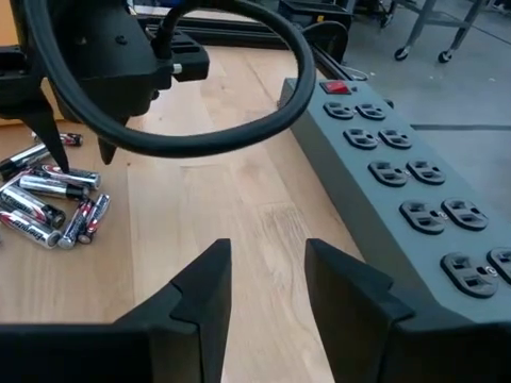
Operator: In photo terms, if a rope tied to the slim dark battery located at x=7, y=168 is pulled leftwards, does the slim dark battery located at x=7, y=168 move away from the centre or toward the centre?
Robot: Away from the centre
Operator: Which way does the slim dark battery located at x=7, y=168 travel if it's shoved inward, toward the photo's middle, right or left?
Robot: Right
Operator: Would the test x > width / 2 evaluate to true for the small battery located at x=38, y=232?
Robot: No
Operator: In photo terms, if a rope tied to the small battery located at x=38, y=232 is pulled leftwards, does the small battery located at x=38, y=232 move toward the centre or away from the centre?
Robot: Away from the centre
